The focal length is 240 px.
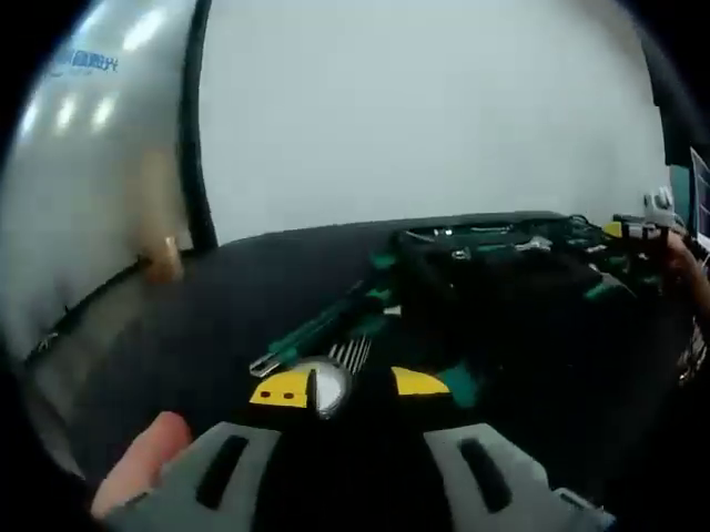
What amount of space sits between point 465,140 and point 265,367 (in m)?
0.733

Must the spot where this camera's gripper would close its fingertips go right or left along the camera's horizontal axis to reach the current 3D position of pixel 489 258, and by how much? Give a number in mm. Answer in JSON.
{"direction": "right", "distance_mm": 165}

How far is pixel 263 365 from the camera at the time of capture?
6.57 inches

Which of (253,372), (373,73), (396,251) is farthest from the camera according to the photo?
(373,73)

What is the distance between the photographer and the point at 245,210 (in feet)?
2.042

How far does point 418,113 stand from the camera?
550 mm

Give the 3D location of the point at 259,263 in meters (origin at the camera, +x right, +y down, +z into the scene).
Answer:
(-0.187, -0.002, 0.407)

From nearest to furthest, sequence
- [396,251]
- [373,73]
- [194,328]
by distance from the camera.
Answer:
[194,328] < [396,251] < [373,73]

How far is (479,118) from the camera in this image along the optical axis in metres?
0.554

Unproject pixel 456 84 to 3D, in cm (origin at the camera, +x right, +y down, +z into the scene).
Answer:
(29.0, -54.4, 51.0)

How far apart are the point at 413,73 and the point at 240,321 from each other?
0.728 meters

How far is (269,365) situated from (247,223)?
0.577 metres

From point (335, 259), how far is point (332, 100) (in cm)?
46.4

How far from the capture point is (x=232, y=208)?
61.6 centimetres

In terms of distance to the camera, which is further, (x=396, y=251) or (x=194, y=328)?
(x=396, y=251)

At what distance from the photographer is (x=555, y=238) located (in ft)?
1.018

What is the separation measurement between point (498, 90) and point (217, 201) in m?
0.971

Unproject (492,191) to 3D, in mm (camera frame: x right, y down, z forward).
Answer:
(426, -238, 650)

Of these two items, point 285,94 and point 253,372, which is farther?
point 285,94

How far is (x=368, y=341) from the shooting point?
0.649 feet

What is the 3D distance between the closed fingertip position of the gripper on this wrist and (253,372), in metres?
0.098

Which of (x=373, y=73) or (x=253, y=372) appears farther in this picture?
(x=373, y=73)

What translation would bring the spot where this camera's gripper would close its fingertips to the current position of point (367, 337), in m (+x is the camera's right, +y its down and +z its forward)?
(0.009, 0.015, 0.079)

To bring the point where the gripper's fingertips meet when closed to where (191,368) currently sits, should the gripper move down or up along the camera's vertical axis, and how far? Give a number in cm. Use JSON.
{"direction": "down", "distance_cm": 4.7}

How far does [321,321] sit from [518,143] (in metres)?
0.829

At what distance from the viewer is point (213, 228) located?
2.066ft

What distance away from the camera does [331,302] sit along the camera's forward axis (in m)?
0.260
